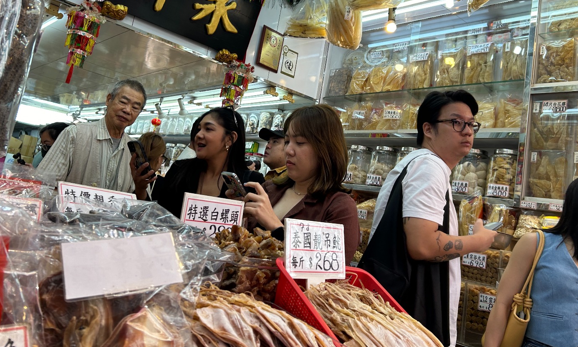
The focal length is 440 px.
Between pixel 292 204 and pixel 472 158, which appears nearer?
pixel 292 204

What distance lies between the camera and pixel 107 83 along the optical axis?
5205mm

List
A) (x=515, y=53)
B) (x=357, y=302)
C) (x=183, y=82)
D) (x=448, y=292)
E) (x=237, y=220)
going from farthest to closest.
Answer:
(x=183, y=82)
(x=515, y=53)
(x=448, y=292)
(x=237, y=220)
(x=357, y=302)

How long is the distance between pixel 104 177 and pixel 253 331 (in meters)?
2.39

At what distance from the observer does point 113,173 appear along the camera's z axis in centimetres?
286

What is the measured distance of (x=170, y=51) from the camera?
3.51 m

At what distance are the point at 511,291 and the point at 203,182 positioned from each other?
5.65 ft

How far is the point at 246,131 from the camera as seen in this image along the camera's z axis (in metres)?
4.70

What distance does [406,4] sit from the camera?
3.68m

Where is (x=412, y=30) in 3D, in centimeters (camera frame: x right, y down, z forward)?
(106, -123, 377)

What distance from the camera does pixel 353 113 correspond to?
395 cm

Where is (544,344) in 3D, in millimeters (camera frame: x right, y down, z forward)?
(1178, 786, 2076)

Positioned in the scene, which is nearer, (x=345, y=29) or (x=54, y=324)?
(x=54, y=324)

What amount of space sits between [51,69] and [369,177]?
3944 millimetres

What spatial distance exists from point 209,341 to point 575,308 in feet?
6.57

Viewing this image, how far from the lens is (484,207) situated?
9.99 feet

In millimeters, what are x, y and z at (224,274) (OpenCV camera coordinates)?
(-150, 233, 1014)

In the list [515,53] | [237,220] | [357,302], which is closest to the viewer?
[357,302]

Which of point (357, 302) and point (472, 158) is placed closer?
point (357, 302)

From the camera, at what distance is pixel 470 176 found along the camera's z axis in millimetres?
3167

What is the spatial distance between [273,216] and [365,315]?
2.29 ft

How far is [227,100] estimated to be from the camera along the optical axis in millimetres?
3666

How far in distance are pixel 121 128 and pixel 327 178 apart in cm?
166
